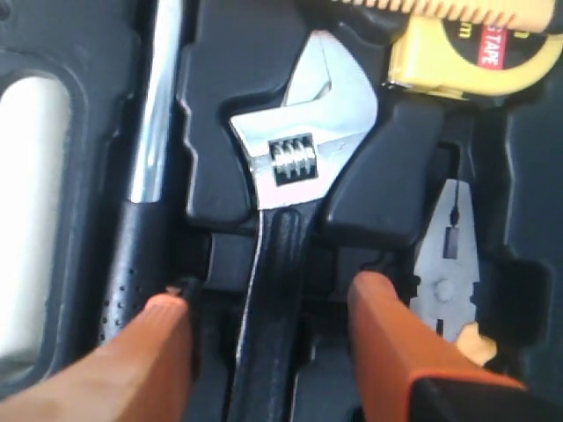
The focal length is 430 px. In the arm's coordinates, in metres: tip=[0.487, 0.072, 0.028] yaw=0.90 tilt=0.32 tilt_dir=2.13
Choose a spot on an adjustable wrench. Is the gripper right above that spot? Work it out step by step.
Adjustable wrench: at (303, 149)
Going straight down, the gripper lands at: (278, 305)
Error right in the picture ≈ 0.006 m
Error up in the picture ≈ 0.043 m
Picture right, in the arm's axes = (cos(yaw), sin(yaw)) = (cos(0.90), sin(0.90)) = (0.622, 0.783)
Picture up, in the arm's axes = (-sin(yaw), cos(yaw)) = (-0.783, 0.622)
Move = error right × picture right + error up × picture up = 0.006 × (0.622, 0.783) + 0.043 × (-0.783, 0.622) = (-0.030, 0.031) m
Target = tip + move = (0.487, 0.072) + (-0.030, 0.031) = (0.457, 0.103) m
Distance to move = √((-0.030)² + 0.031²) = 0.043 m
Lined up (within 0.02 m)? 0.043 ≥ 0.02, so no
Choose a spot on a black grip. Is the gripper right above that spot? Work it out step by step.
Black grip: at (134, 251)
Going straight down, the gripper lands at: (278, 305)
Error right in the picture ≈ -0.038 m
Error up in the picture ≈ 0.016 m
Picture right, in the arm's axes = (cos(yaw), sin(yaw)) = (cos(0.90), sin(0.90)) = (0.622, 0.783)
Picture up, in the arm's axes = (-sin(yaw), cos(yaw)) = (-0.783, 0.622)
Move = error right × picture right + error up × picture up = -0.038 × (0.622, 0.783) + 0.016 × (-0.783, 0.622) = (-0.036, -0.020) m
Target = tip + move = (0.487, 0.072) + (-0.036, -0.020) = (0.451, 0.052) m
Distance to move = √((-0.036)² + (-0.020)²) = 0.041 m
Lined up (within 0.02 m)? 0.041 ≥ 0.02, so no
